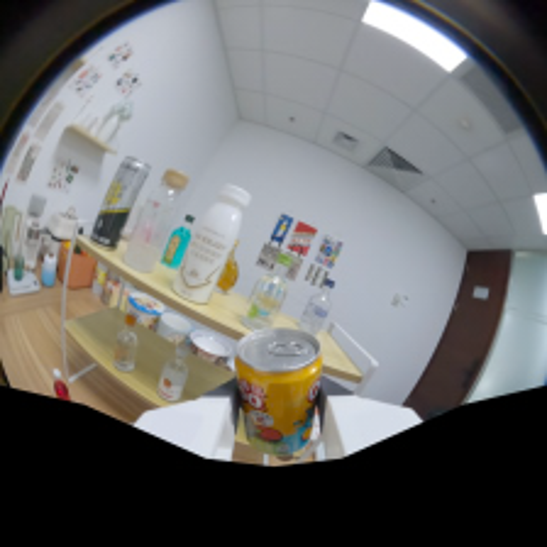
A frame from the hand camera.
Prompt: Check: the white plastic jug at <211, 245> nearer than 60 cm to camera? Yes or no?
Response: yes

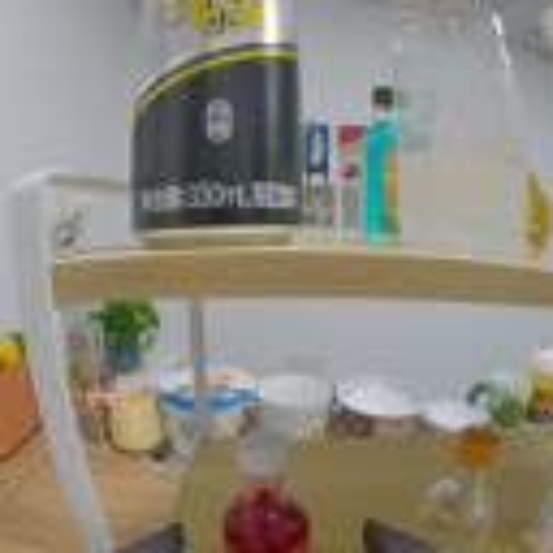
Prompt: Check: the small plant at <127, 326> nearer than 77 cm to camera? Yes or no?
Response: no

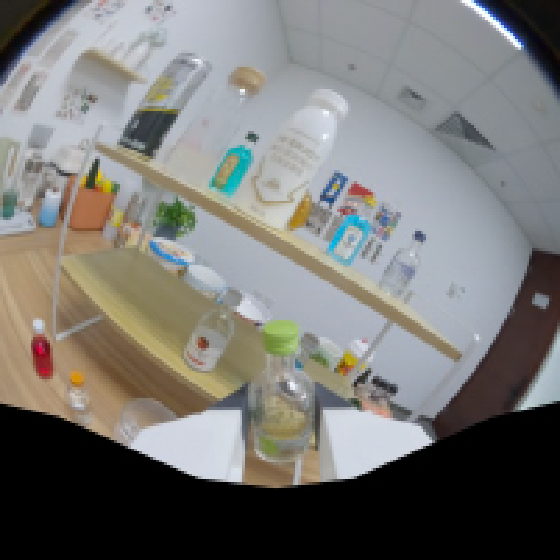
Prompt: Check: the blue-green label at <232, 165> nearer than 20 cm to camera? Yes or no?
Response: no

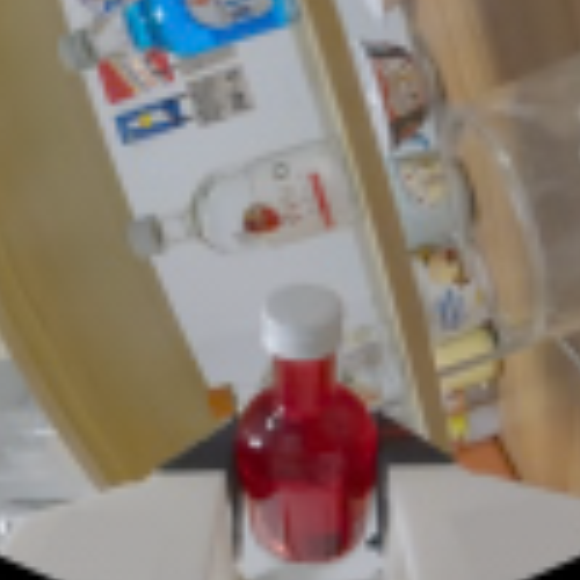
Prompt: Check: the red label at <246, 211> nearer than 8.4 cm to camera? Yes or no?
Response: no

